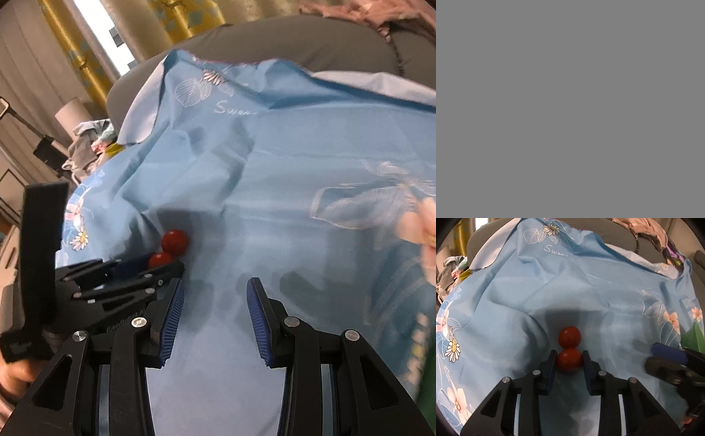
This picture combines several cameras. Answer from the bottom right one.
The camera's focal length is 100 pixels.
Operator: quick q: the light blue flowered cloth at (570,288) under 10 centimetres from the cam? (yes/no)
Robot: no
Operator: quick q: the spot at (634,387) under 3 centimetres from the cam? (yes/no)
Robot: no
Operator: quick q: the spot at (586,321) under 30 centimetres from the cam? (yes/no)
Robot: yes
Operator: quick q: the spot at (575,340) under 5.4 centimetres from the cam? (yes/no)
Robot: no
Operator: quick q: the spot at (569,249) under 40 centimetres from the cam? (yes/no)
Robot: yes
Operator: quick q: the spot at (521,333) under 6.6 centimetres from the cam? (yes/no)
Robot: no
